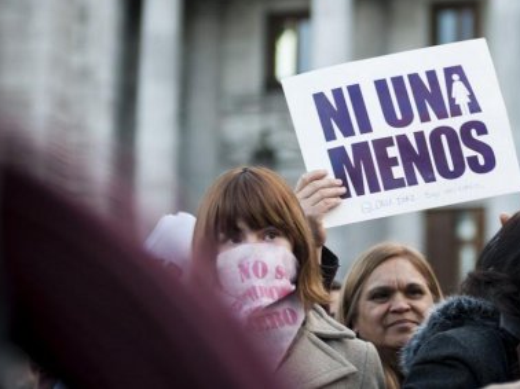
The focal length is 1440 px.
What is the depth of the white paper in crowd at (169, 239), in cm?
391.0
